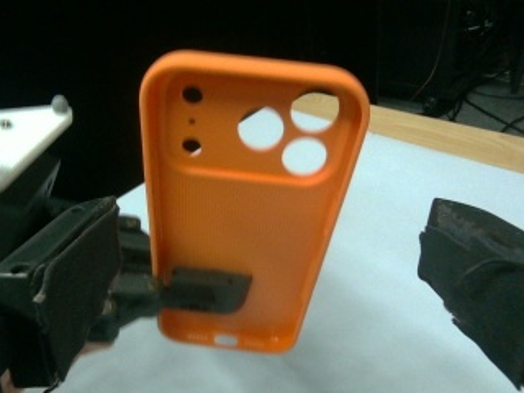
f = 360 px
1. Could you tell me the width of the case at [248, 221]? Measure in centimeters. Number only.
7.7
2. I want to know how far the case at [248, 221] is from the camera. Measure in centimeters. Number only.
15.1
